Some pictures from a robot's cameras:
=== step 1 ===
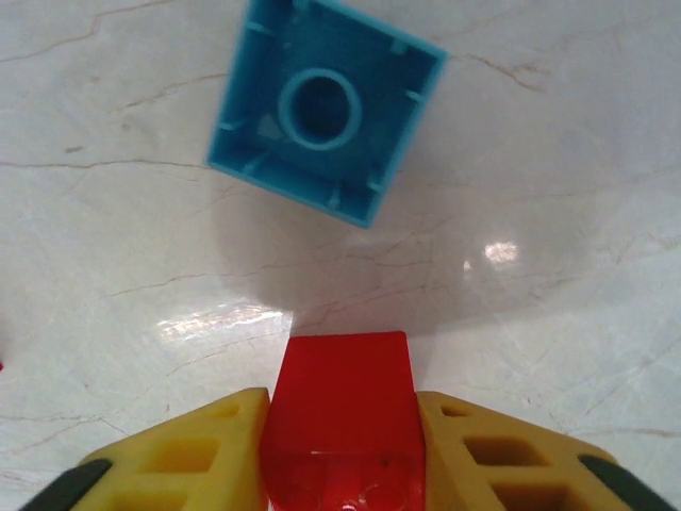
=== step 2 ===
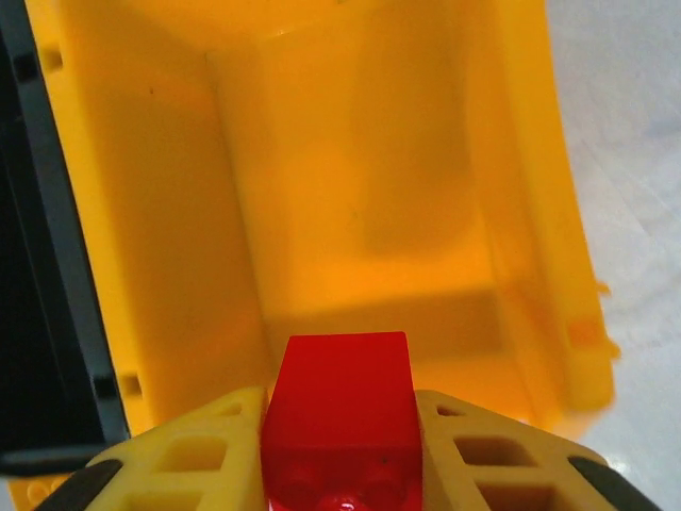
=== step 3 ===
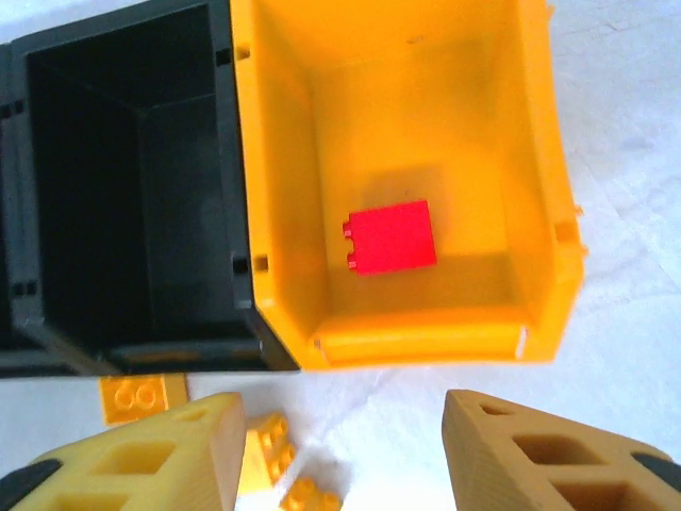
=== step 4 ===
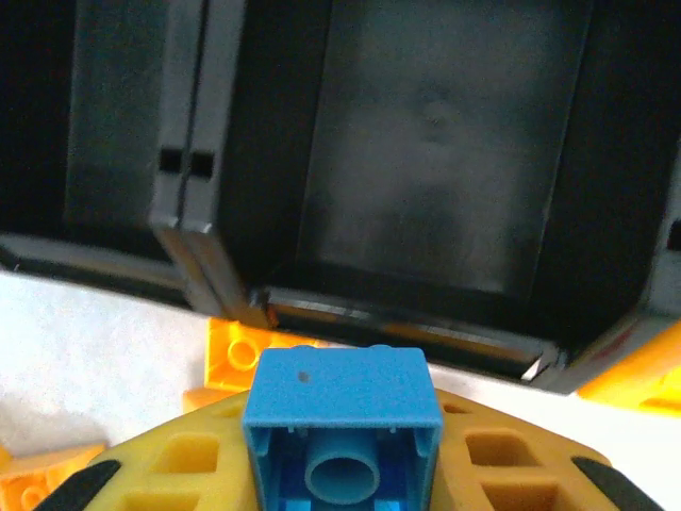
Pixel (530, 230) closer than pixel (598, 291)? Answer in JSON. {"result": false}
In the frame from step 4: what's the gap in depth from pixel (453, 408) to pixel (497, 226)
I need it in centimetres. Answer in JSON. {"result_cm": 8.7}
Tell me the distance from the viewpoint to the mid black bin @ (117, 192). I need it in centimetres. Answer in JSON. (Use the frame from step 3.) {"result_cm": 25.1}
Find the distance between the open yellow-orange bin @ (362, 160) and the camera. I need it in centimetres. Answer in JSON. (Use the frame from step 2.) {"result_cm": 16.7}
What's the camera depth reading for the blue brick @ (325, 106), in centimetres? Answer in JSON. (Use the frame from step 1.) {"result_cm": 8.7}
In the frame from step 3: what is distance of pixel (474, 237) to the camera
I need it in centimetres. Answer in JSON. {"result_cm": 22.3}
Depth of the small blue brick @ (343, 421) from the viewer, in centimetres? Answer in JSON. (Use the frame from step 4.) {"result_cm": 6.0}
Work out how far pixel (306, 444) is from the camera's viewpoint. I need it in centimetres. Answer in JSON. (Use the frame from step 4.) {"result_cm": 7.3}
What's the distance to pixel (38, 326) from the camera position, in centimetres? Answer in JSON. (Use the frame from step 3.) {"result_cm": 20.0}
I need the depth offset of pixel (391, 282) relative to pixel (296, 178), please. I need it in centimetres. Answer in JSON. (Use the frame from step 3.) {"result_cm": 3.1}
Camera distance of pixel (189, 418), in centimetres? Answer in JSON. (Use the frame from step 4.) {"result_cm": 7.6}
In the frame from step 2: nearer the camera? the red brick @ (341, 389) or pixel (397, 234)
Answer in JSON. {"result": "red brick @ (341, 389)"}
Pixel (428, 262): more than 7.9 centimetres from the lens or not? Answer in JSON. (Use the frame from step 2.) {"result": true}
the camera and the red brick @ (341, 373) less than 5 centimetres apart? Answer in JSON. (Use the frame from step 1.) {"result": false}
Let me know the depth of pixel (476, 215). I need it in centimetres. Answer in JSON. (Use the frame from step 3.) {"result_cm": 22.2}
